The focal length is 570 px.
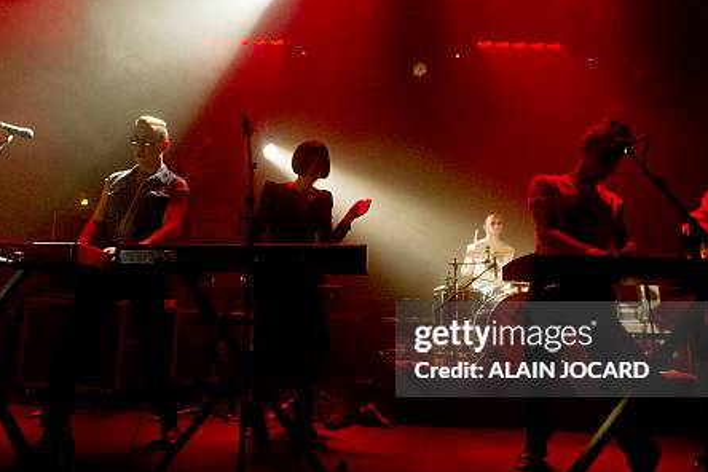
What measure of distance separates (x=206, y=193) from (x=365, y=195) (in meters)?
2.77

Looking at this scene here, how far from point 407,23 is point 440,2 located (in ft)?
2.35

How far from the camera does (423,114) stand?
10.1 meters

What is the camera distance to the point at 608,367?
139 inches

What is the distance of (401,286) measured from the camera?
1016 centimetres

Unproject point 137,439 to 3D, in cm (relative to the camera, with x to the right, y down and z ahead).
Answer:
(-162, 153, 419)

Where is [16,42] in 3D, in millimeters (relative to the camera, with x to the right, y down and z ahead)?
(-4154, -2390, 6791)

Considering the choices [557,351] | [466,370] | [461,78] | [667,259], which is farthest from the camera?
[461,78]

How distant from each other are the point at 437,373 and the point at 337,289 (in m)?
2.04

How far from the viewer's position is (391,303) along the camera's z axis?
7205 millimetres

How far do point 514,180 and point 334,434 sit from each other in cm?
674

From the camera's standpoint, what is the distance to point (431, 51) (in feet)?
28.7

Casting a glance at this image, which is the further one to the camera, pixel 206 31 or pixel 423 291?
pixel 423 291

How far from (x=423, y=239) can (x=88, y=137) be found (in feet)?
18.9

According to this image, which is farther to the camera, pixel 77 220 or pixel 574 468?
pixel 77 220

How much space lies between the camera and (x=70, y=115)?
25.1 feet

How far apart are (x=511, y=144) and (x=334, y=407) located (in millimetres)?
6393

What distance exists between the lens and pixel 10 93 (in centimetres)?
707

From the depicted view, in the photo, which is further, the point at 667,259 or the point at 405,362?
the point at 405,362

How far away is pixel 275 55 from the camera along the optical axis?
9.16 meters

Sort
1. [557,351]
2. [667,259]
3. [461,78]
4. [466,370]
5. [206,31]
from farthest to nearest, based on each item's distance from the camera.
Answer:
[461,78]
[206,31]
[466,370]
[557,351]
[667,259]

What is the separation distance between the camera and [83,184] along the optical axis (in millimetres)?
7708

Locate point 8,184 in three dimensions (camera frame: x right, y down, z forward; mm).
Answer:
(-4556, -686, 7250)
